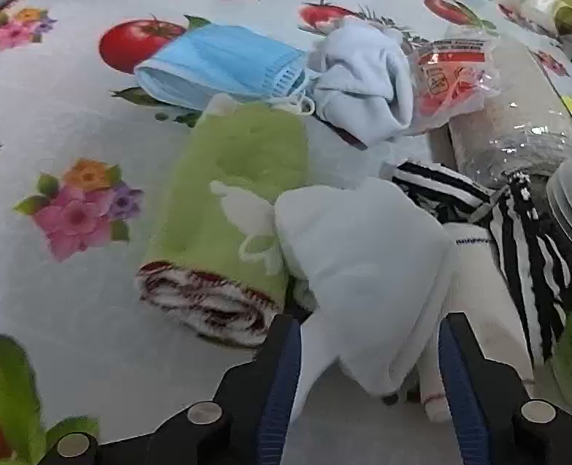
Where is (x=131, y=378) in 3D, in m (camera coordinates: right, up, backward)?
(-0.058, -0.053, -0.154)

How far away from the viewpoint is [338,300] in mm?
143

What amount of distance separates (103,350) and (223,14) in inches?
10.28

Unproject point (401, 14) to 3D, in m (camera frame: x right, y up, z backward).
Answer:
(0.109, 0.217, -0.400)

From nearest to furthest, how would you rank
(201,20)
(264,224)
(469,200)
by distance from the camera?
(264,224) < (469,200) < (201,20)

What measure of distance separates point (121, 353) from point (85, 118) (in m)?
0.131

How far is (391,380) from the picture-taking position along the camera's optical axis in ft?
0.474

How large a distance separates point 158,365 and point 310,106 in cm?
16.0

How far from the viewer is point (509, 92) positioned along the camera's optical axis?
8.92 inches

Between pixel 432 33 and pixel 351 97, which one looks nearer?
pixel 351 97

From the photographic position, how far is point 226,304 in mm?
155

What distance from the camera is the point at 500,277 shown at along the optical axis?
0.157 metres

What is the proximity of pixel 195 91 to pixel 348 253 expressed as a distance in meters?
0.134

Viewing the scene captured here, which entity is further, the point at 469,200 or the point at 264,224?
the point at 469,200

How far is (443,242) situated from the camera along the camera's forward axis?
150mm

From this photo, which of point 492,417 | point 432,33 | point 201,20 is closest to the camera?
point 492,417

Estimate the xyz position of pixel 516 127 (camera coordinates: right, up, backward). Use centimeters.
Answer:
(12.1, 5.6, -21.2)

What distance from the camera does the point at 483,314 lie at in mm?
150

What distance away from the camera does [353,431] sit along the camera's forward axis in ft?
0.522

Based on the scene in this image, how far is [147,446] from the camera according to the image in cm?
8.1

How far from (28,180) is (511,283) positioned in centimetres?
21.9

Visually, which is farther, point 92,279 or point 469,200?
point 469,200

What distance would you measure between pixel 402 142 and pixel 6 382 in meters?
0.246
